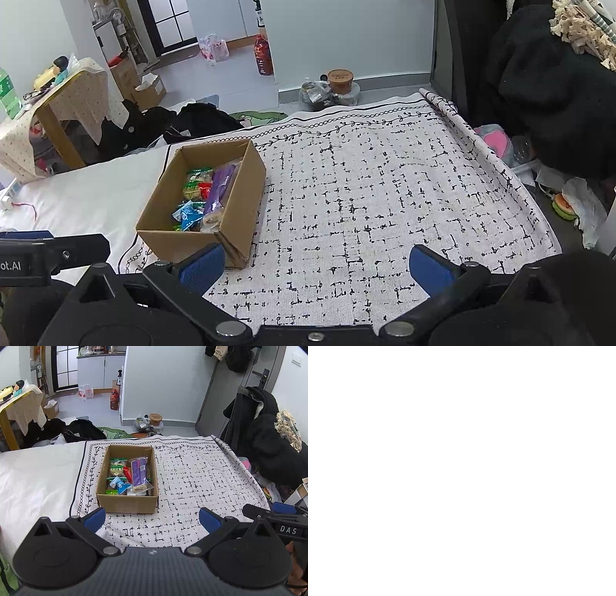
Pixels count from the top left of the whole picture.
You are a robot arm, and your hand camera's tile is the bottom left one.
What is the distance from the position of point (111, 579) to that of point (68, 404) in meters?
2.494

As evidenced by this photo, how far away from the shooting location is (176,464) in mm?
554

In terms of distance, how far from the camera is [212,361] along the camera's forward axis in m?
1.045

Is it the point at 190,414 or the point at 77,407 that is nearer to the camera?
the point at 190,414

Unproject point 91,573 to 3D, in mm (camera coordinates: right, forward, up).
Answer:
(-24, 42, -39)

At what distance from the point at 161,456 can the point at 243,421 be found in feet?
1.401

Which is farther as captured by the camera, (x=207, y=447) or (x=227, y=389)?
(x=227, y=389)

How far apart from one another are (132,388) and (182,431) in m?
0.756

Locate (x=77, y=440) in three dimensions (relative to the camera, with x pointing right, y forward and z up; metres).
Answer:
(-0.583, 0.978, 0.259)

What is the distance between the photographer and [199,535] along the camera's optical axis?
0.366m

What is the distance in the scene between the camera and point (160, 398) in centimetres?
136.1

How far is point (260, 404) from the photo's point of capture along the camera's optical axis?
1.668 ft

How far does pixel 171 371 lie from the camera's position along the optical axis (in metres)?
1.135

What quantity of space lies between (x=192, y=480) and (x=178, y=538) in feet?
0.748

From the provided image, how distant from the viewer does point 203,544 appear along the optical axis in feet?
0.209

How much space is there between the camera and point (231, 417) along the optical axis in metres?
0.620

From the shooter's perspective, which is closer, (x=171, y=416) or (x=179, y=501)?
(x=179, y=501)
